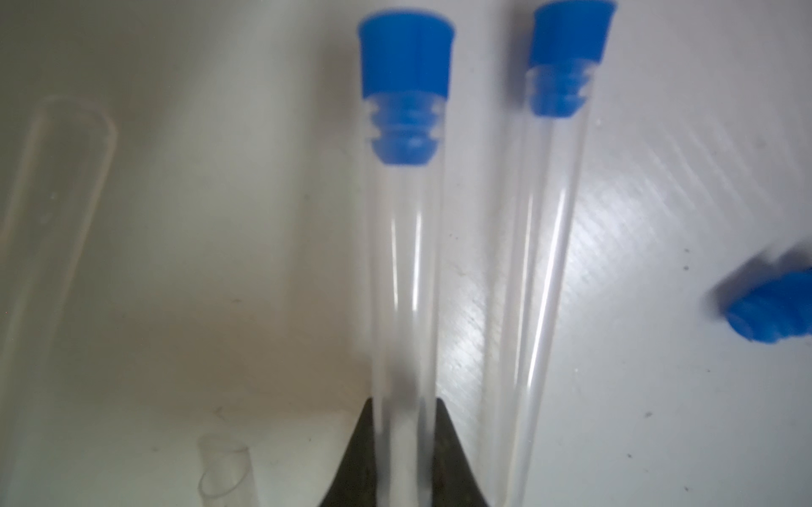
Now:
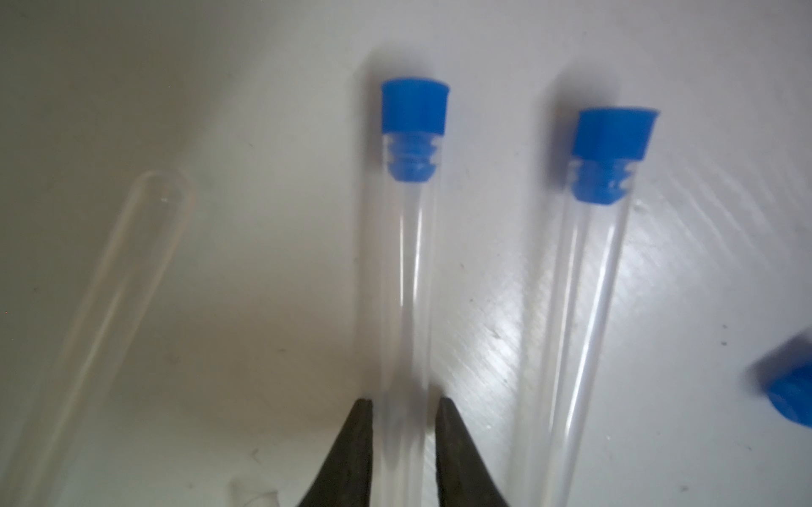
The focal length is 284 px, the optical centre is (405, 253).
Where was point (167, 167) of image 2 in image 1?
[80, 95]
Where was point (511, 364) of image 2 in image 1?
[477, 300]
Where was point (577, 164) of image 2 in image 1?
[535, 73]
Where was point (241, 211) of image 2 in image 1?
[173, 146]
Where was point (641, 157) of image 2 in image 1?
[599, 58]
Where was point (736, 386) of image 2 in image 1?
[696, 310]
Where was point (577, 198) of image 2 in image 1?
[536, 114]
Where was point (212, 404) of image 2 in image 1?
[167, 362]
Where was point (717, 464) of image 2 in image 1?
[678, 388]
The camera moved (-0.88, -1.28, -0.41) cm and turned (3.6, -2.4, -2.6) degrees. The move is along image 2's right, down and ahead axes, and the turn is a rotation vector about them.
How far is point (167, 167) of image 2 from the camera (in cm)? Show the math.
Same point in image 1: (80, 95)
Lens distortion: small, but non-square pixels can throw off triangulation
Depth ≈ 8.0 cm
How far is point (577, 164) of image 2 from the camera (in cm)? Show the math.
Same point in image 1: (535, 73)
Lens distortion: small, but non-square pixels can throw off triangulation
Depth ≈ 7.4 cm
